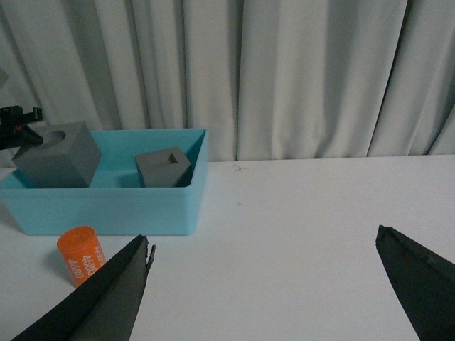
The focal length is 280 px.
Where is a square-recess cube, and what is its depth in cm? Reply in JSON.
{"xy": [161, 168], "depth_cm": 51.3}
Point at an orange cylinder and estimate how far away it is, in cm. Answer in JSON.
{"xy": [78, 244], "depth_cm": 35.9}
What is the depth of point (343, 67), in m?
0.583
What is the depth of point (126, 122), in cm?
63.3
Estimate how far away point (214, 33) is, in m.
0.551
